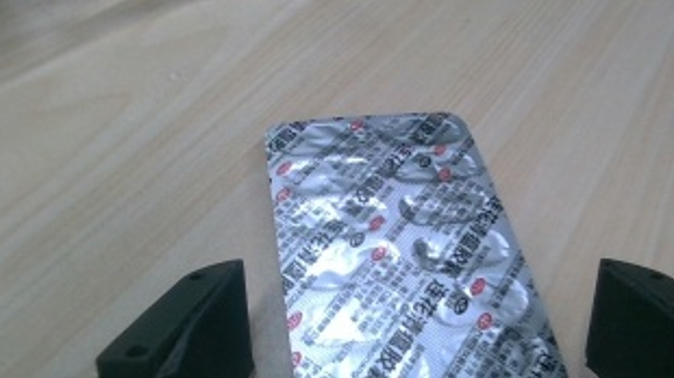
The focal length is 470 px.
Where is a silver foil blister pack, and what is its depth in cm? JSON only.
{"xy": [427, 353], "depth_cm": 10.1}
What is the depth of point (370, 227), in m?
0.114
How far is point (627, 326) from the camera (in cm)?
8.1
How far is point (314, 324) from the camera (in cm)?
10.3
